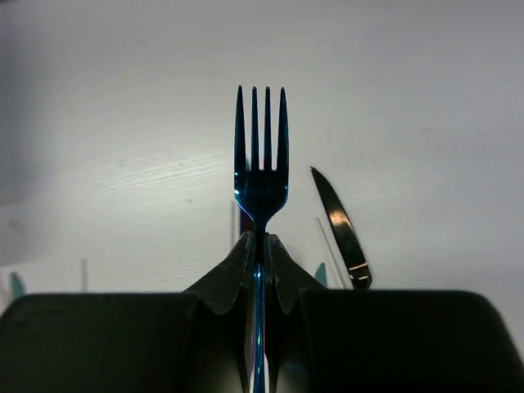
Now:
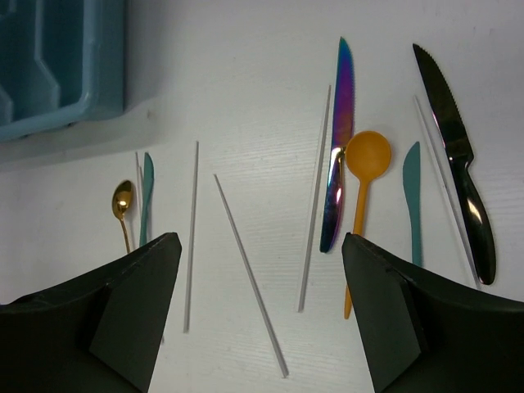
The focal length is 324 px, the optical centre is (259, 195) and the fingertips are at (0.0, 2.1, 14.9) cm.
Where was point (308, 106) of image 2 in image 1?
[210, 226]
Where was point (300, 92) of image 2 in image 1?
[201, 208]
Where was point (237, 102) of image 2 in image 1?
[129, 216]
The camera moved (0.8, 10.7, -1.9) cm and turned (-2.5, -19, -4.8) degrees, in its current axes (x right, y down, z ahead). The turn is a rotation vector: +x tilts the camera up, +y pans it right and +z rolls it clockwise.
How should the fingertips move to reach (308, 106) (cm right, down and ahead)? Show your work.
In image 1: (210, 226)
Lens distortion: small
Corrected for the turn = (210, 226) rotated by (2.5, 19, 4.8) degrees = (316, 212)
Disparity in y = 212 - 106 = 106 px
Pixels from centre = 212 - 195 = 17 px
Depth = (focal length · move down - pixels from centre · move ahead) / disparity = (324 · 10.7 - 17 · (-1.9)) / 106 = (3466.8 - (-32.3)) / 106 = 3499.1 / 106 = 33.0 cm
Right of the camera = (x - centre x) · depth / focal length = (308 - 259) · 33.0 / 324 = 5.0 cm
Down from the camera = (y - centre y) · depth / focal length = (106 - 195) · 33.0 / 324 = -9.1 cm
Offset = (right, down, depth) - fingertips = (5.0, -9.1, 33.0) - (0.0, 2.1, 14.9) = (5.0, -11.2, 18.1) cm
Between the fingers? no
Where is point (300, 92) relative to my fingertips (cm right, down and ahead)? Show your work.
In image 1: (201, 208)
Lens distortion: small
Corrected for the turn = (201, 208) rotated by (2.5, 19, 4.8) degrees = (309, 193)
Disparity in y = 193 - 92 = 101 px
Pixels from centre = 193 - 195 = -2 px
Depth = (focal length · move down - pixels from centre · move ahead) / disparity = (324 · 10.7 - (-2) · (-1.9)) / 101 = (3466.8 - 3.8) / 101 = 3463 / 101 = 34.3 cm
Right of the camera = (x - centre x) · depth / focal length = (300 - 259) · 34.3 / 324 = 4.3 cm
Down from the camera = (y - centre y) · depth / focal length = (92 - 195) · 34.3 / 324 = -10.9 cm
Offset = (right, down, depth) - fingertips = (4.3, -10.9, 34.3) - (0.0, 2.1, 14.9) = (4.3, -13.0, 19.4) cm
Between the fingers? no
